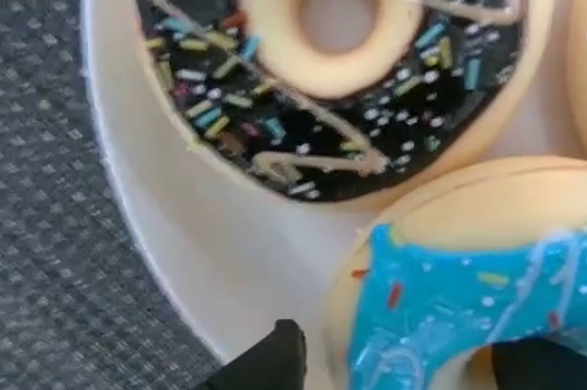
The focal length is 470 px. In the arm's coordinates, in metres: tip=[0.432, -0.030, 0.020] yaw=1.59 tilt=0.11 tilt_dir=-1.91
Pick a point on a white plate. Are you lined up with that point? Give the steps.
White plate: at (204, 278)
Going straight down, the gripper lands at: (400, 338)
Error right in the picture ≈ -0.050 m
Error up in the picture ≈ 0.010 m
Picture right, in the arm's axes = (cos(yaw), sin(yaw)) = (cos(1.59), sin(1.59)) = (-0.019, 1.000)
Picture up, in the arm's axes = (-sin(yaw), cos(yaw)) = (-1.000, -0.019)
Move = error right × picture right + error up × picture up = -0.050 × (-0.019, 1.000) + 0.010 × (-1.000, -0.019) = (-0.009, -0.050) m
Goal = tip + move = (0.432, -0.030) + (-0.009, -0.050) = (0.423, -0.080) m
Distance to move = √((-0.009)² + (-0.050)²) = 0.051 m
Lined up (within 0.02 m)? 0.051 ≥ 0.02, so no
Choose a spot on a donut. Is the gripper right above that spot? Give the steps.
Donut: at (526, 328)
Going straight down, the gripper lands at: (400, 338)
Error right in the picture ≈ 0.022 m
Error up in the picture ≈ 0.014 m
Picture right, in the arm's axes = (cos(yaw), sin(yaw)) = (cos(1.59), sin(1.59)) = (-0.019, 1.000)
Picture up, in the arm's axes = (-sin(yaw), cos(yaw)) = (-1.000, -0.019)
Move = error right × picture right + error up × picture up = 0.022 × (-0.019, 1.000) + 0.014 × (-1.000, -0.019) = (-0.014, 0.022) m
Goal = tip + move = (0.432, -0.030) + (-0.014, 0.022) = (0.418, -0.008) m
Distance to move = √((-0.014)² + 0.022²) = 0.026 m
Lined up (within 0.02 m)? 0.026 ≥ 0.02, so no
